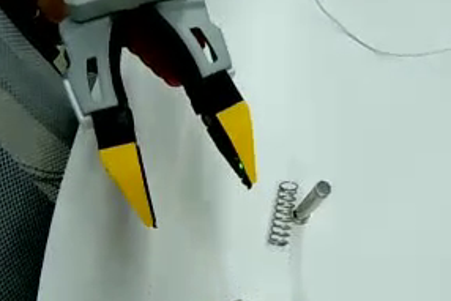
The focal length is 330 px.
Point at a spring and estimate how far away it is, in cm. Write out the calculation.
Location: (281, 218)
Opposite edges: (278, 244), (287, 182)
Size in pixels = √((287 - 278)² + (244 - 182)²) = 63 px
Actual size ≈ 5.2 cm
Distance from the camera = focal length · actual size / size in pixels = 330 · 5.2 / 63 = 27.2 cm
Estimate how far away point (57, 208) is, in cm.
24.4
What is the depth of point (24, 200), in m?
0.25
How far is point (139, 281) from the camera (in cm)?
22.8
